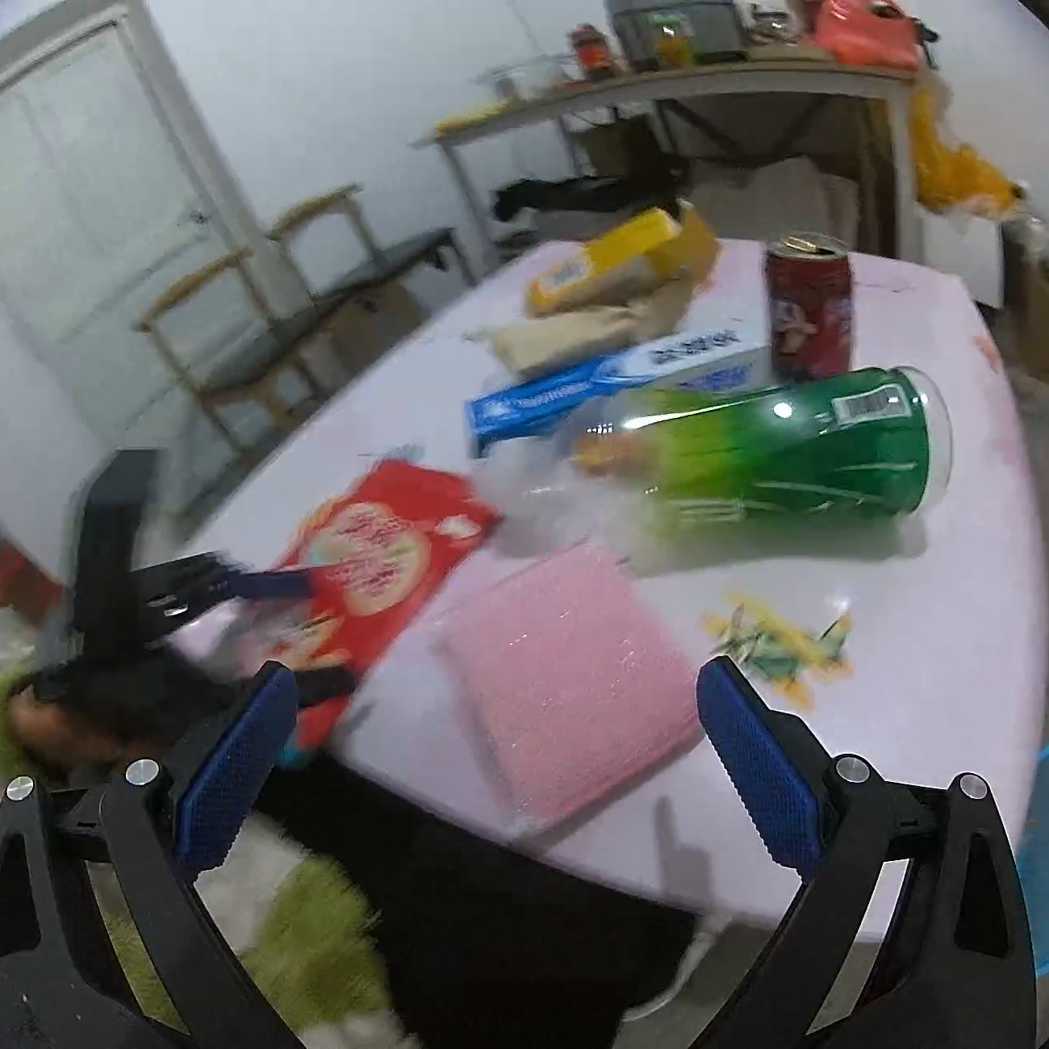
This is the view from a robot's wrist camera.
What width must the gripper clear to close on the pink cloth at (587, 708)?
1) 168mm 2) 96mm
2
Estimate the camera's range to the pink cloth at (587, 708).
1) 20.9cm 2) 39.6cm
1
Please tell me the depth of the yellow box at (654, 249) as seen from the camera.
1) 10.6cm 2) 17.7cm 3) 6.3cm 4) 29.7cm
4
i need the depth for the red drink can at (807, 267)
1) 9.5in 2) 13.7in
1
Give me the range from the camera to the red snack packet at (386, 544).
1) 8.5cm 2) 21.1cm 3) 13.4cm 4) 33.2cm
4
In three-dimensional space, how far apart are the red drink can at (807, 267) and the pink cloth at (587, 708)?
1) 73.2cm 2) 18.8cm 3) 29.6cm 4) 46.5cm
3
